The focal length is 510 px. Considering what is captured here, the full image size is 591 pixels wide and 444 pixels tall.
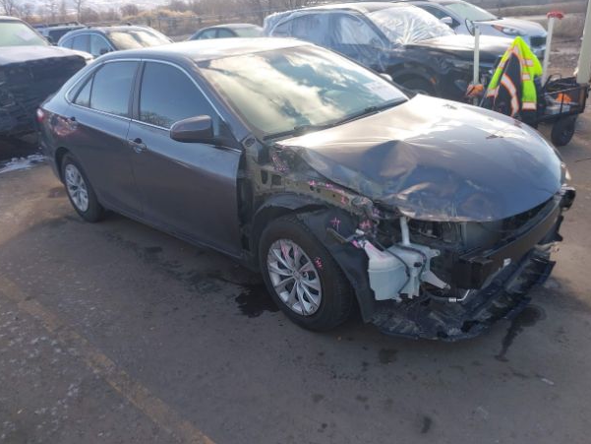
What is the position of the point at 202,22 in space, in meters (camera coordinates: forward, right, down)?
(30.32, -5.51, -11.77)

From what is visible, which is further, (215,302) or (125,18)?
(125,18)

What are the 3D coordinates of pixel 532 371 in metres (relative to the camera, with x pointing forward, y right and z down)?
(2.90, 1.34, 0.85)

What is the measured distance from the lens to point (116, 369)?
3207 mm

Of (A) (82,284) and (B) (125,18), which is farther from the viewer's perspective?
(B) (125,18)

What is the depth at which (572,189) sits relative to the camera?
332 cm

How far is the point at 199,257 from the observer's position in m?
4.62

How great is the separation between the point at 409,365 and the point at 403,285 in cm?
55

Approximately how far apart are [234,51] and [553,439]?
3432mm

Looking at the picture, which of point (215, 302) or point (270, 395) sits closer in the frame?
point (270, 395)

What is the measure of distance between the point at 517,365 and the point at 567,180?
1303 mm

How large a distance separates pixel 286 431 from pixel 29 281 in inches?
114

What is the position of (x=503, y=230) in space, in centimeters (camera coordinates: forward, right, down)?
(291, 118, 5)

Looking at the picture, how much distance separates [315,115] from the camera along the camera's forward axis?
373 centimetres

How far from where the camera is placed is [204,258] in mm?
4590

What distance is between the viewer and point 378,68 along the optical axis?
787 centimetres

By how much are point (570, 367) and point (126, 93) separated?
3.92m

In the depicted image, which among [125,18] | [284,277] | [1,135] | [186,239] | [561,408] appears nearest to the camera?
[561,408]

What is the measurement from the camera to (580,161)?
6.21 m

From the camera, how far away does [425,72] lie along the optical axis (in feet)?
24.6

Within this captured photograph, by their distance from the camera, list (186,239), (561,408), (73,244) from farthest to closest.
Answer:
(73,244)
(186,239)
(561,408)

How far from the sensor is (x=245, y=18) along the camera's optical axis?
2546cm

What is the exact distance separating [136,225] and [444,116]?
11.0 feet
